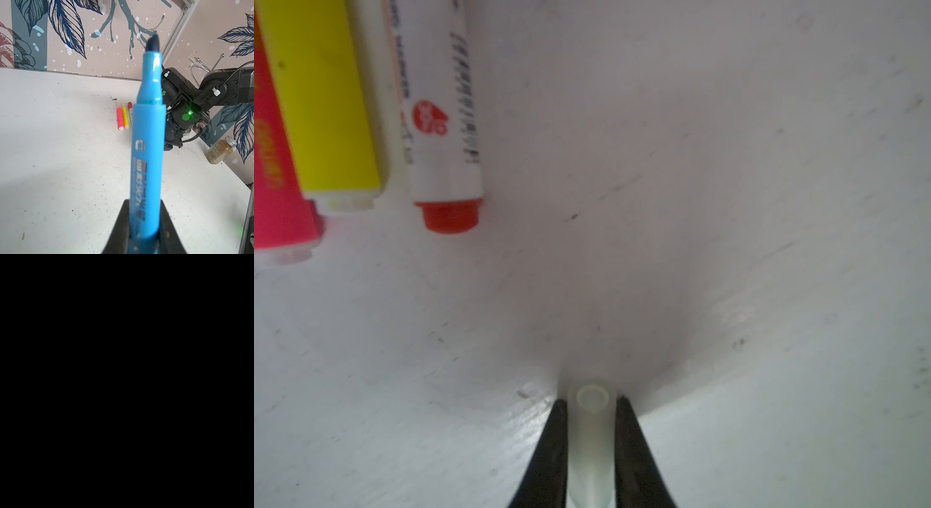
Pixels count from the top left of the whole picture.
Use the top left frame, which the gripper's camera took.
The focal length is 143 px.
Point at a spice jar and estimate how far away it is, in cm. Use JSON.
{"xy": [220, 151], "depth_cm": 54.9}
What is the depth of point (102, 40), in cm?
58.0
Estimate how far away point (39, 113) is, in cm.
35.3
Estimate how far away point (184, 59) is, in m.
0.76
